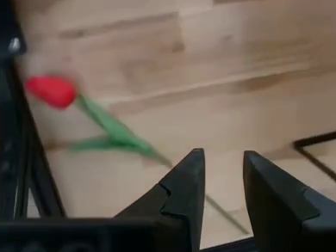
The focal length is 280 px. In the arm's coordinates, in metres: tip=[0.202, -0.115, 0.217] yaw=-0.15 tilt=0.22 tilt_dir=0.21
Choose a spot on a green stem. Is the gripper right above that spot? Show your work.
Green stem: at (116, 131)
Where the gripper would land: (170, 81)
Gap right in the picture ≈ -0.066 m
Gap up in the picture ≈ -0.058 m
Picture right, in the arm's axes = (cos(yaw), sin(yaw)) = (cos(-0.15), sin(-0.15)) = (0.989, -0.149)
Picture up, in the arm's axes = (-sin(yaw), cos(yaw)) = (0.149, 0.989)
Move = gap right × picture right + gap up × picture up = -0.066 × (0.989, -0.149) + (-0.058) × (0.149, 0.989) = (-0.074, -0.048) m
Target = tip + move = (0.202, -0.115) + (-0.074, -0.048) = (0.128, -0.163) m
Length of the move = √((-0.074)² + (-0.048)²) = 0.088 m
Lined up (within 0.02 m)? 0.088 ≥ 0.02, so no
